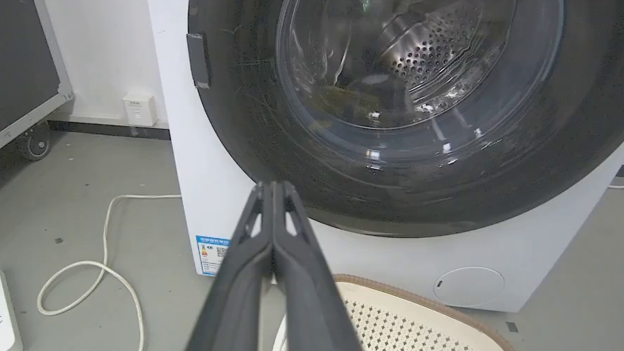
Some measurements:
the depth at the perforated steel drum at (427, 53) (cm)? 43.2 cm
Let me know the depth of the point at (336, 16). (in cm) 41.0 cm
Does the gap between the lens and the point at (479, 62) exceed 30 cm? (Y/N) Y
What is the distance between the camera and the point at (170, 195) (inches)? 35.8 in
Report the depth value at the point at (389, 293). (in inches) 21.1 in
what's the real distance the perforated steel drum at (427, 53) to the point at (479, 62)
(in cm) 6.3 cm
